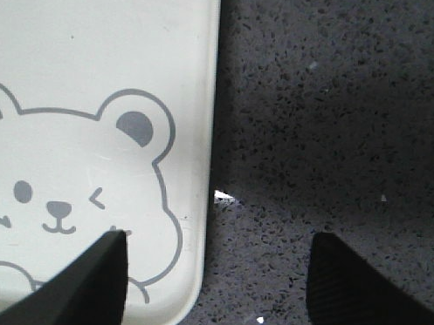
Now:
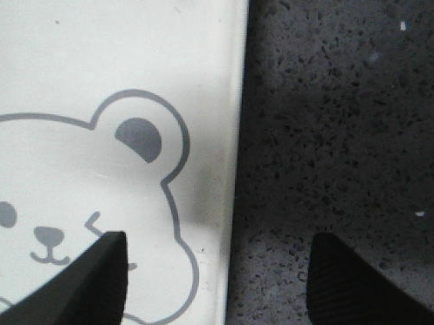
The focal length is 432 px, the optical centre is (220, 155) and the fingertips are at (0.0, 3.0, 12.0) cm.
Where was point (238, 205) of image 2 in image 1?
[213, 181]
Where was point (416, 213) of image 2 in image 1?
[350, 185]
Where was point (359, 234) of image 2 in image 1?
[308, 203]
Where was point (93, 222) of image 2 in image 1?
[96, 196]
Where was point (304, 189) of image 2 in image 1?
[264, 167]
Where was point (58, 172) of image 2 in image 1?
[68, 155]
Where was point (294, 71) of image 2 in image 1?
[255, 75]
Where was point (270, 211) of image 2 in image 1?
[238, 185]
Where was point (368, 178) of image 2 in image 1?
[313, 157]
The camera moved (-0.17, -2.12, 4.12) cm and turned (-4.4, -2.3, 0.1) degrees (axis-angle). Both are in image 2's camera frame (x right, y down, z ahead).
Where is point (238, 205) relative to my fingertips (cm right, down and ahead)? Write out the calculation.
Match in image 1: (213, 181)
Lens distortion: small
Corrected for the turn = (213, 181) rotated by (4.4, 2.3, -0.1) degrees = (230, 148)
Shift in y = 148 - 205 = -57 px
Pixels from centre = 148 - 155 = -7 px
Depth = (focal length · move down - pixels from centre · move ahead) / shift = (432 · (-2.12) - (-7) · 4.12) / (-57) = (-915.84 - (-28.84)) / (-57) = -887 / (-57) = 15.6 cm
Right of the camera = (x - centre x) · depth / focal length = (238 - 220) · 15.6 / 432 = 0.7 cm
Down from the camera = (y - centre y) · depth / focal length = (205 - 155) · 15.6 / 432 = 1.8 cm
From the fingertips = (right, down, depth) - fingertips = (0.7, 1.8, 15.6) - (0.0, 3.0, 12.0) = (0.7, -1.2, 3.6) cm
Would closing now pinch that exact spot? no
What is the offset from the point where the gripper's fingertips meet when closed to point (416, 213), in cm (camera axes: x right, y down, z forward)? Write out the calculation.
Match in image 1: (350, 185)
Lens distortion: small
Corrected for the turn = (350, 185) rotated by (4.4, 2.3, -0.1) degrees = (369, 152)
Shift in y = 152 - 213 = -61 px
Pixels from centre = 152 - 155 = -3 px
Depth = (focal length · move down - pixels from centre · move ahead) / shift = (432 · (-2.12) - (-3) · 4.12) / (-61) = (-915.84 - (-12.36)) / (-61) = -903.48 / (-61) = 14.8 cm
Right of the camera = (x - centre x) · depth / focal length = (416 - 220) · 14.8 / 432 = 6.7 cm
Down from the camera = (y - centre y) · depth / focal length = (213 - 155) · 14.8 / 432 = 2.0 cm
From the fingertips = (right, down, depth) - fingertips = (6.7, 2.0, 14.8) - (0.0, 3.0, 12.0) = (6.7, -1.0, 2.8) cm
Would closing now pinch that exact spot? no
